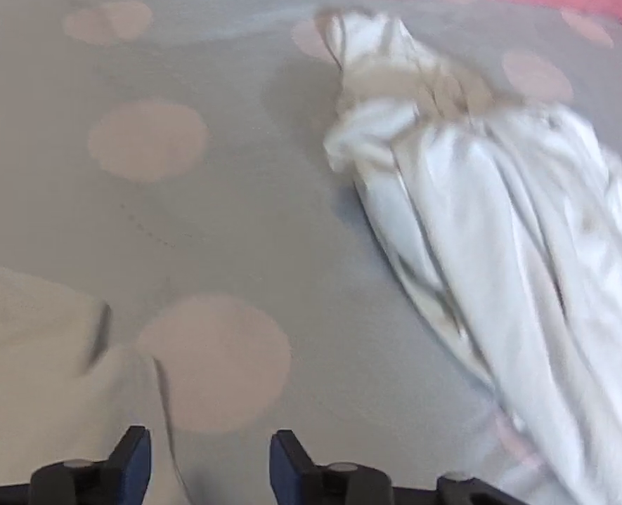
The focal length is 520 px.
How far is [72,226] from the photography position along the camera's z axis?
10.54 inches

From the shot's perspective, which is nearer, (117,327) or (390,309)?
(117,327)

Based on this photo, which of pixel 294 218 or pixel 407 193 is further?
pixel 294 218

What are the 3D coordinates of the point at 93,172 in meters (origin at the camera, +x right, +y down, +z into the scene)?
(-0.126, -0.050, 0.291)

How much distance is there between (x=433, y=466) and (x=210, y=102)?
25.8cm

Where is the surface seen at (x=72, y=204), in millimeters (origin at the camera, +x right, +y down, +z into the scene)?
(-133, -30, 276)

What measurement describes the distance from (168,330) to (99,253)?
0.059 m

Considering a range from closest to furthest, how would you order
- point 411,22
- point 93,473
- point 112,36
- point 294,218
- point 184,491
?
point 93,473 → point 184,491 → point 294,218 → point 112,36 → point 411,22

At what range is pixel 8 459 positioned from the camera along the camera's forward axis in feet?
0.628

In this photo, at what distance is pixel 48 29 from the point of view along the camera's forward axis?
1.215 ft

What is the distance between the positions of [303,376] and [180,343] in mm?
61

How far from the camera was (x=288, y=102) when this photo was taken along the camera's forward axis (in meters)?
0.348

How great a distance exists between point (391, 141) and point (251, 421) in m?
0.150

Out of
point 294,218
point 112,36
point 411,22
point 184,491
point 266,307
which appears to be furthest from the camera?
point 411,22

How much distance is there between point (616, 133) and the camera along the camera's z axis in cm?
40.6

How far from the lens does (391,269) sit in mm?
285

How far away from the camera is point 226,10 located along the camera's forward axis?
1.334 feet

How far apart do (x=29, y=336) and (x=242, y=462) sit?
0.385 feet

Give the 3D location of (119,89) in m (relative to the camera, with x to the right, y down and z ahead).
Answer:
(-0.127, -0.116, 0.334)

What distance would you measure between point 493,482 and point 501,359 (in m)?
0.061

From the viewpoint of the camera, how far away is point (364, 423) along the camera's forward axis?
234mm

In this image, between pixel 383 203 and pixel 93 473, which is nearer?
pixel 93 473

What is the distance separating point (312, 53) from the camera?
1.264ft
